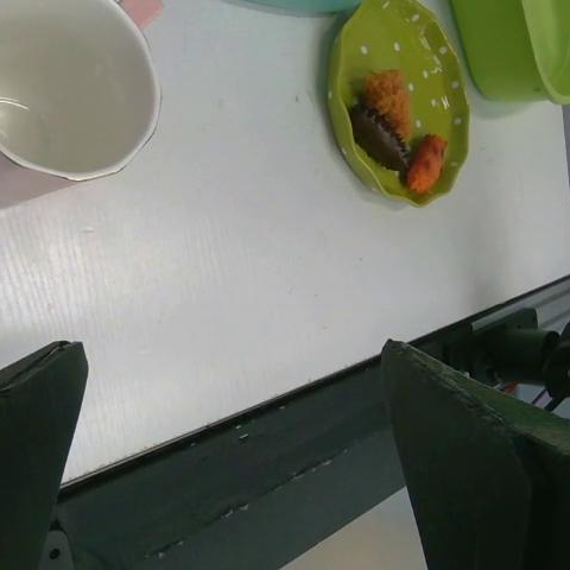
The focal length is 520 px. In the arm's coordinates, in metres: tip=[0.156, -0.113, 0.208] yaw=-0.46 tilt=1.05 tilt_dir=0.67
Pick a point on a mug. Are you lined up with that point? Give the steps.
Mug: pixel (49, 83)
Where the gripper would land, going straight down: (40, 327)
Error right in the image ~ -0.008 m
Error up in the image ~ 0.131 m
Image right, in the arm's axes = (cos(yaw), sin(yaw)) = (cos(-0.46), sin(-0.46)) = (0.896, -0.444)
Image up, in the arm's axes = (-sin(yaw), cos(yaw)) = (0.444, 0.896)
Move = error right * image right + error up * image up = -0.008 * (0.896, -0.444) + 0.131 * (0.444, 0.896) = (0.051, 0.121) m
Goal = tip + move = (0.156, -0.113) + (0.051, 0.121) = (0.207, 0.008) m
Length of the move = sqrt(0.051**2 + 0.121**2) = 0.131 m
Lined up (within 0.02 m)? 0.131 >= 0.02, so no
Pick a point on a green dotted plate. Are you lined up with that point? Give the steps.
Green dotted plate: pixel (391, 38)
Where the gripper would land, going straight down: (40, 327)
Error right in the image ~ 0.310 m
Error up in the image ~ 0.262 m
Image right, in the arm's axes = (cos(yaw), sin(yaw)) = (cos(-0.46), sin(-0.46)) = (0.896, -0.444)
Image up, in the arm's axes = (-sin(yaw), cos(yaw)) = (0.444, 0.896)
Move = error right * image right + error up * image up = 0.310 * (0.896, -0.444) + 0.262 * (0.444, 0.896) = (0.394, 0.097) m
Goal = tip + move = (0.156, -0.113) + (0.394, 0.097) = (0.550, -0.016) m
Length of the move = sqrt(0.394**2 + 0.097**2) = 0.406 m
Lined up (within 0.02 m)? 0.406 >= 0.02, so no
